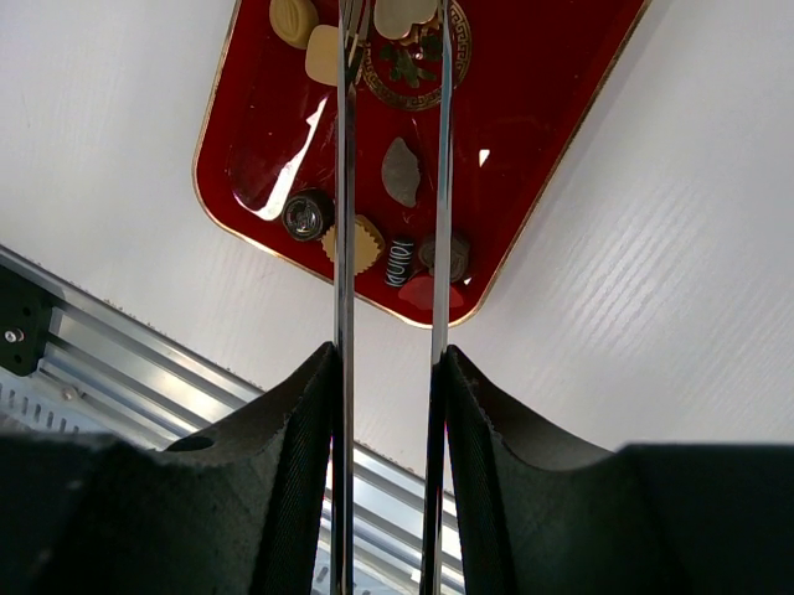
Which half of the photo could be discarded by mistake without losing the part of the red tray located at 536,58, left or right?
left
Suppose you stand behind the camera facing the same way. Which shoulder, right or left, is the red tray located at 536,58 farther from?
left
